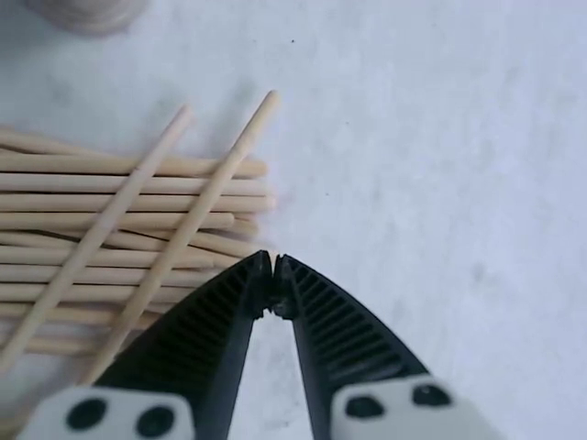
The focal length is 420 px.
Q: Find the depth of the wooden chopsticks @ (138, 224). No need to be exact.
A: 153 millimetres
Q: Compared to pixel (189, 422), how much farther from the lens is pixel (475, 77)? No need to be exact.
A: 112 millimetres
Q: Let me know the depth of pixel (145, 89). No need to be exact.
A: 162 millimetres
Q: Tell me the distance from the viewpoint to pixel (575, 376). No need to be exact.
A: 186 millimetres
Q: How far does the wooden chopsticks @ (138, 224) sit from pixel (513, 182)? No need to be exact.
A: 158 millimetres
